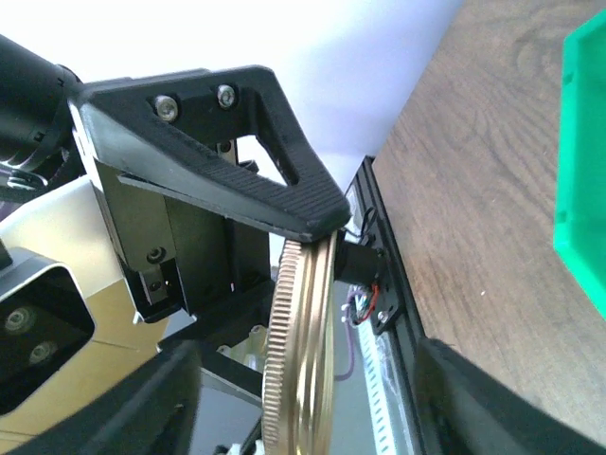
Q: Express the gold metal lid's location in a fingertip-centered frame whose axes match the camera (x right, y down, z forward). Units: centimetres.
A: (-0.2, -0.2, -1.6)
